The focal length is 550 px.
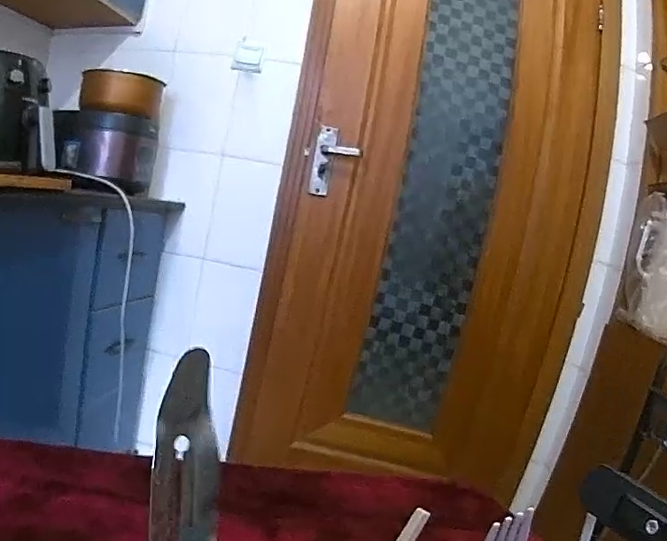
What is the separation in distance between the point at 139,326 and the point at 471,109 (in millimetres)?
1078

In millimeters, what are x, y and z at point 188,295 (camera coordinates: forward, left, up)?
(1514, 408, -66)

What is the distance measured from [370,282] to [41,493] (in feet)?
3.78

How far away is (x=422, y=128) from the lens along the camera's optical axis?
1.39 meters

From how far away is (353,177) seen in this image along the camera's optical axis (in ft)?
4.54

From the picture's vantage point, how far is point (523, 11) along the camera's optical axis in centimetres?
137.1

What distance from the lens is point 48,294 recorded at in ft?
3.05

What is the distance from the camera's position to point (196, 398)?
13.3 centimetres

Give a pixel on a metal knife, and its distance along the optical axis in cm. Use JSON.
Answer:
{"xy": [185, 517], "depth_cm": 12.3}

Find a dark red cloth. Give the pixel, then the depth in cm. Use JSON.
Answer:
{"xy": [3, 526], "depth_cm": 25.3}

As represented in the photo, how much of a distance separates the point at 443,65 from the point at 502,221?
1.425 feet

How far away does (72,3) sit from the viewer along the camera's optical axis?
124.9 centimetres

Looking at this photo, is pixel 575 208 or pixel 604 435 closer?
pixel 604 435

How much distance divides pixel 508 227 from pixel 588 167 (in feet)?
1.03

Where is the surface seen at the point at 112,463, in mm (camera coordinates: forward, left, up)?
(369, 165, -143)

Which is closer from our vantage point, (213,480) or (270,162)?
(213,480)

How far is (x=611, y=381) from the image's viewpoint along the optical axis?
3.958ft

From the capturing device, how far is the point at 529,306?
56.35 inches

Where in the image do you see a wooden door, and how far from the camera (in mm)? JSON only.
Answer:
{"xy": [438, 216], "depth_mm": 1413}

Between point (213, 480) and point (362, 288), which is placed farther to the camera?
point (362, 288)
